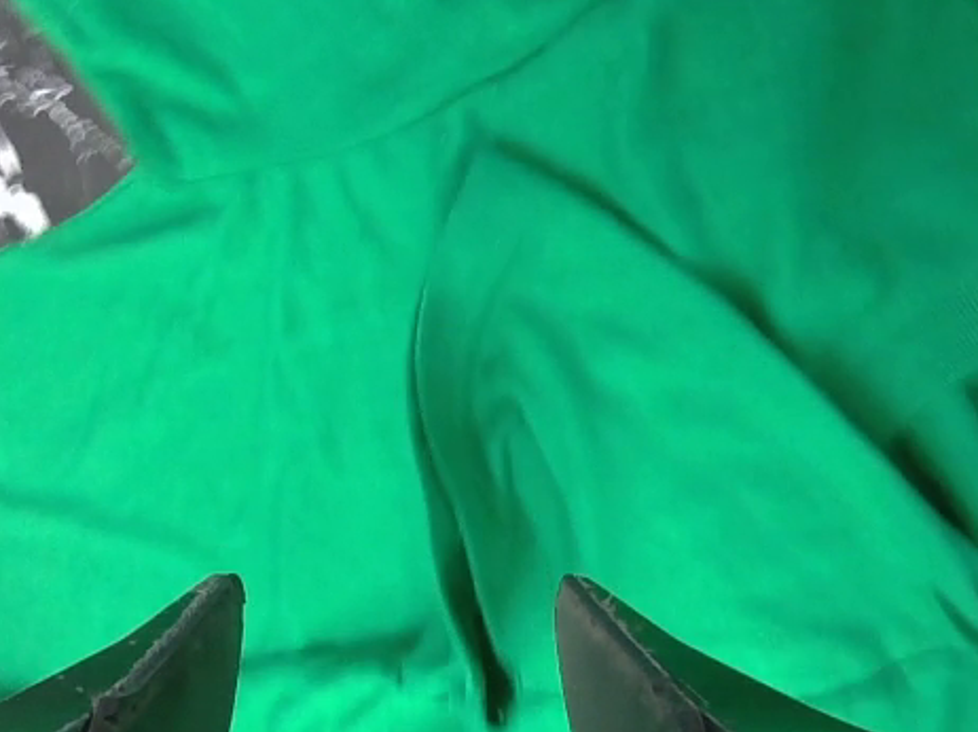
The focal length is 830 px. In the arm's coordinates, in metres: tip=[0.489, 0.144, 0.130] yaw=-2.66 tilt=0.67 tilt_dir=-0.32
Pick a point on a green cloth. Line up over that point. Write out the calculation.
Green cloth: at (659, 284)
Spot straight below the gripper: (594, 414)
Error right in the picture ≈ 0.015 m
Error up in the picture ≈ 0.039 m
Picture right, in the arm's axes = (cos(yaw), sin(yaw)) = (cos(-2.66), sin(-2.66)) = (-0.886, -0.463)
Picture up, in the arm's axes = (-sin(yaw), cos(yaw)) = (0.463, -0.886)
Move = error right * picture right + error up * picture up = 0.015 * (-0.886, -0.463) + 0.039 * (0.463, -0.886) = (0.005, -0.041) m
New position = tip + move = (0.489, 0.144) + (0.005, -0.041) = (0.494, 0.103) m
Length of the move = sqrt(0.005^2 + (-0.041)^2) = 0.041 m
Lined up before moving (within 0.02 m)? 0.041 >= 0.02, so no
